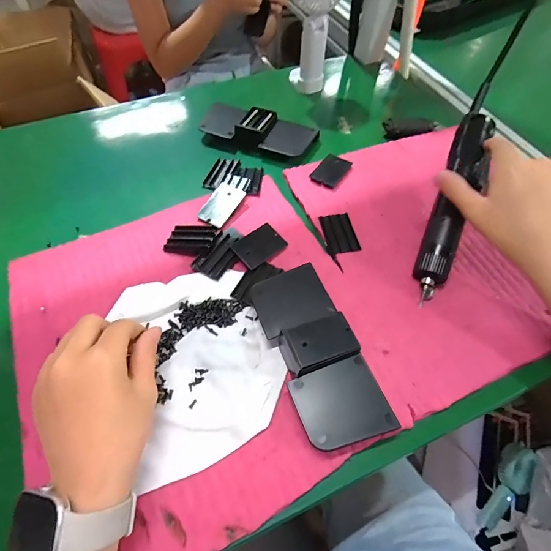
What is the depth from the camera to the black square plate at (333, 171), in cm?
45.2
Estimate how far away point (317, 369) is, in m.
0.289
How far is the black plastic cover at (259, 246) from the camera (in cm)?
37.7
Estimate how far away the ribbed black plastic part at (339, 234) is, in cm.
39.8
